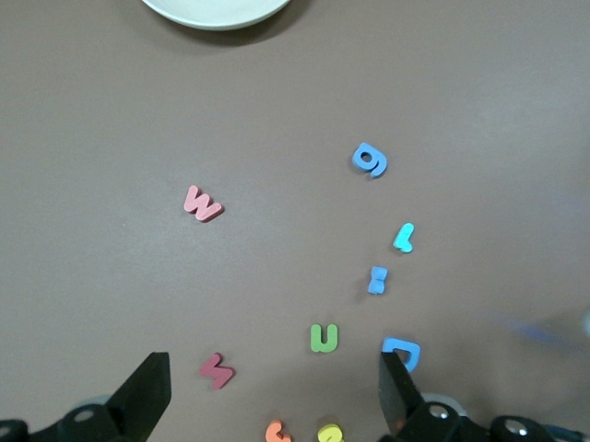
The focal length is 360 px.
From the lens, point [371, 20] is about 14.8 inches away.
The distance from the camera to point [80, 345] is 12.4 inches.
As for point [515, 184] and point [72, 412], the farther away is point [515, 184].
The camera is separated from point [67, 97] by 13.8 inches.
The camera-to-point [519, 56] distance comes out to 14.8 inches.
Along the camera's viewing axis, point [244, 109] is 14.0 inches out.
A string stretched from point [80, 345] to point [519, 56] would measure 20.4 inches.
